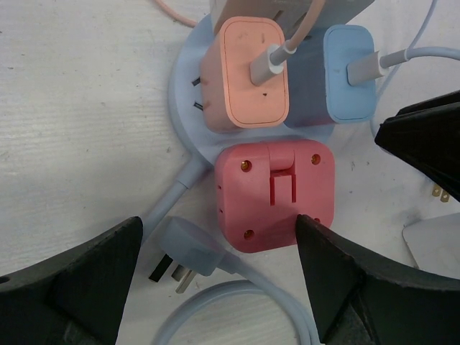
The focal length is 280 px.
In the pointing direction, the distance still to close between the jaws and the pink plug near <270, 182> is 0.013 m.
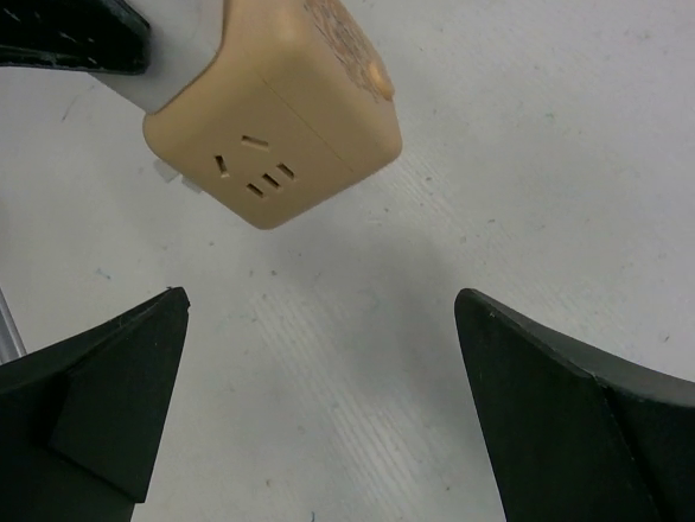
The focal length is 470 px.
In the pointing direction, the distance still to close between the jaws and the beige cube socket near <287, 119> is 0.023 m.
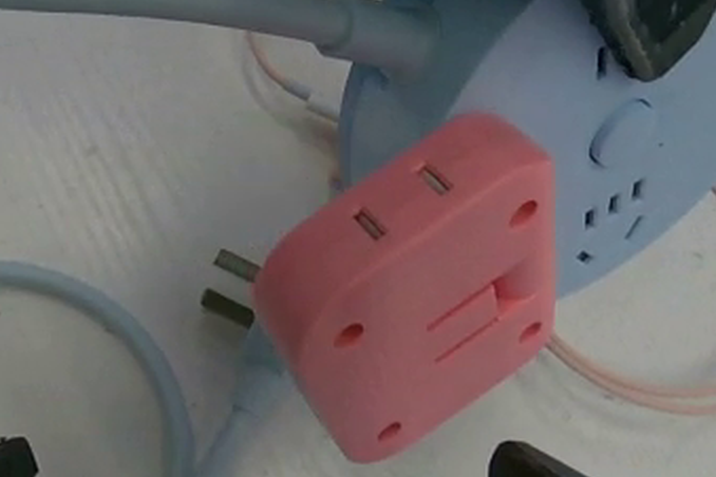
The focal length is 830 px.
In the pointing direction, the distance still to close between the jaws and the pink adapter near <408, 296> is 0.016 m.
